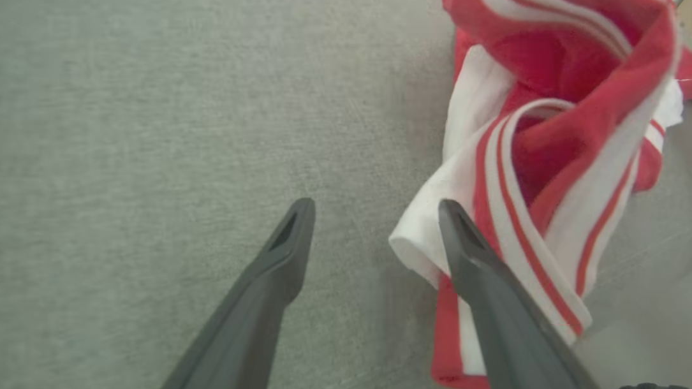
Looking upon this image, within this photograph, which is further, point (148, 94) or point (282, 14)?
point (282, 14)

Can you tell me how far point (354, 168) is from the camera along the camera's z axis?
135 millimetres

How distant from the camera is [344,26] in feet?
0.601

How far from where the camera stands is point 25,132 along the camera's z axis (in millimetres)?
116

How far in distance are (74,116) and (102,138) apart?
0.016 m

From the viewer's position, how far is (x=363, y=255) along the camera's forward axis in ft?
0.392

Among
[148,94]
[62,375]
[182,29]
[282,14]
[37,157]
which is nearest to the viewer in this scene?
[62,375]

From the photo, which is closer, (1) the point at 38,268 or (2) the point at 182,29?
(1) the point at 38,268

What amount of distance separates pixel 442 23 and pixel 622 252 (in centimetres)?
18.5

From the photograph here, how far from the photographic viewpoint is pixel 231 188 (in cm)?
12.0

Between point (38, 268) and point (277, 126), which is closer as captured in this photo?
point (38, 268)

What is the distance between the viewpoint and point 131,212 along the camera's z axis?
4.32 inches

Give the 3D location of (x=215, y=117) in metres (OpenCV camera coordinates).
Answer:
(-0.055, -0.033, 0.133)

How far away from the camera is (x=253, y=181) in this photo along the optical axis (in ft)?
0.403

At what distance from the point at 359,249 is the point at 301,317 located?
0.102 ft

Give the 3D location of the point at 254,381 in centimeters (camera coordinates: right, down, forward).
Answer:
(-1.8, 3.7, 6.4)

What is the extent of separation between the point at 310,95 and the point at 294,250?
0.091 m

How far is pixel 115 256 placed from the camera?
0.338 ft

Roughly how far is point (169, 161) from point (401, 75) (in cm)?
12.3

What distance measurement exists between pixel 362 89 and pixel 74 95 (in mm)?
125

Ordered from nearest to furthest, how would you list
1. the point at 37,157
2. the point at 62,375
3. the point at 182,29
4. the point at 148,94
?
the point at 62,375, the point at 37,157, the point at 148,94, the point at 182,29

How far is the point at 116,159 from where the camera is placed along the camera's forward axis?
4.60 inches

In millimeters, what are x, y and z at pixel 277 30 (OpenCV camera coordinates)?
(-38, -91, 169)
